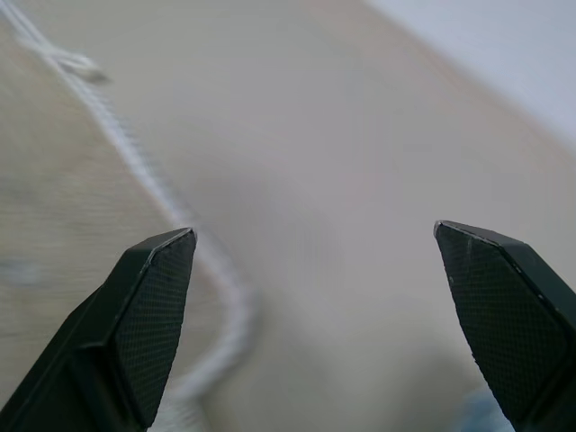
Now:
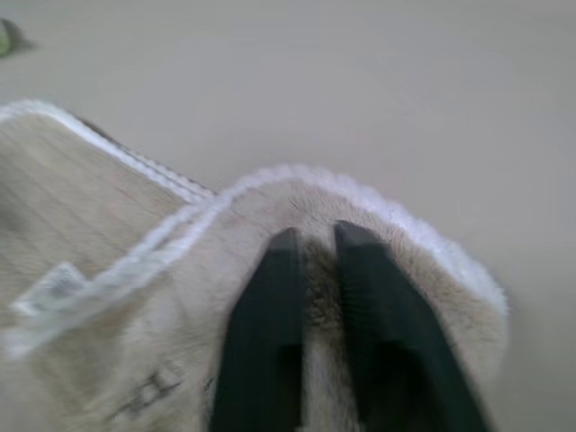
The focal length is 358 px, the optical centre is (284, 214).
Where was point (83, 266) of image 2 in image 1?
out of view
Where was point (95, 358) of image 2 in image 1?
out of view
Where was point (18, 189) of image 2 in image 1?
out of view
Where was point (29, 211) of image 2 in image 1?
out of view
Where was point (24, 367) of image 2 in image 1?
out of view
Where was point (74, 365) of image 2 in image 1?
out of view
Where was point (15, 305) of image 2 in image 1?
out of view
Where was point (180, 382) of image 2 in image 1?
out of view
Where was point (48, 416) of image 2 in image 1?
out of view
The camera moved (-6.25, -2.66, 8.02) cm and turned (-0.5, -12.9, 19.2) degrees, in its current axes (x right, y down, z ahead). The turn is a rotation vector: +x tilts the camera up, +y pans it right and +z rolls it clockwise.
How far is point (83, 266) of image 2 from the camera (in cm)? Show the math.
In image 1: out of view, so can't triangulate
Estimated depth ≈ 13.4 cm
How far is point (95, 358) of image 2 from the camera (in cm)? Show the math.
In image 1: out of view, so can't triangulate
Estimated depth ≈ 10.9 cm
